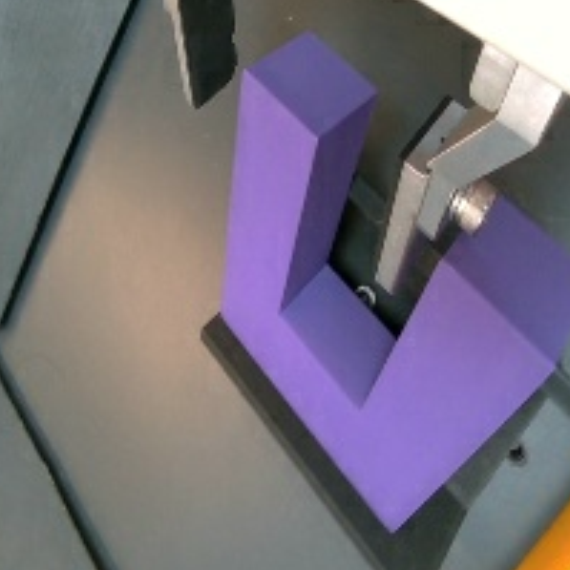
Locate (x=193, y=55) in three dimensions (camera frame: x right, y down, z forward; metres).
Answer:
(-0.030, -0.056, 0.141)

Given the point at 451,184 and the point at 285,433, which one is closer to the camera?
the point at 451,184

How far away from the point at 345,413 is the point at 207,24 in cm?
11.1

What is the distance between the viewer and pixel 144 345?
0.26m

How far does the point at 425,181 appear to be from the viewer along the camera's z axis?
107 mm

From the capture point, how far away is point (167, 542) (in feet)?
0.85

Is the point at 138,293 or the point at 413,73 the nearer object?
the point at 413,73

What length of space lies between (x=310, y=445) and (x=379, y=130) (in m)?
0.11

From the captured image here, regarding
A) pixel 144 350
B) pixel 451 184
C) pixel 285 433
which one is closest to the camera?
pixel 451 184

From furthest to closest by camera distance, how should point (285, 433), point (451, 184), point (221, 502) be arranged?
point (221, 502) → point (285, 433) → point (451, 184)

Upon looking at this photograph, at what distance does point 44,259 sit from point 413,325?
10.52 inches

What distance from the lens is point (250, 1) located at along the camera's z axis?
9.18 inches

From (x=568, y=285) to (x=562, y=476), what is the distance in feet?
0.32

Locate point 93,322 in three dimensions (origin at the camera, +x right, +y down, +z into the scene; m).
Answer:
(-0.122, 0.018, 0.281)

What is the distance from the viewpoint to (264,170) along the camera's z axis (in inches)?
5.56

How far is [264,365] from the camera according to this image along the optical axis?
0.20m

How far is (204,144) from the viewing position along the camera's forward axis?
24.6cm

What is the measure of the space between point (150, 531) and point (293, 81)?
219mm

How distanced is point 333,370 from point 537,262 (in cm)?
7.3

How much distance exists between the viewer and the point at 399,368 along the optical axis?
0.14m

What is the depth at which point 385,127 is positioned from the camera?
20.6 centimetres

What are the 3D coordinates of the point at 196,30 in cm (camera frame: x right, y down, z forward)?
(-2.8, -6.0, 13.6)

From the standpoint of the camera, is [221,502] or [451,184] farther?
[221,502]
